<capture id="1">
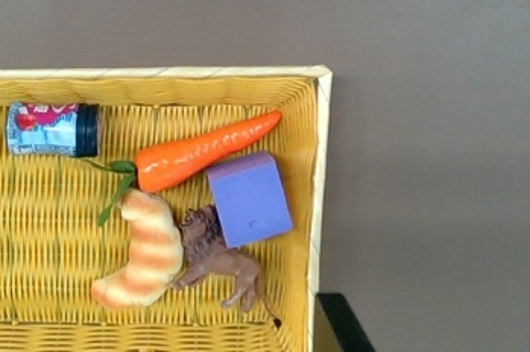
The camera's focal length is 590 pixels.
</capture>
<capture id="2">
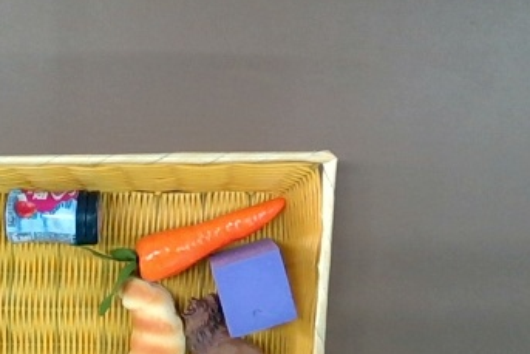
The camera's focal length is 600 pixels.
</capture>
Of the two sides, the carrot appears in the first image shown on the left.
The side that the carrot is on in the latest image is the left.
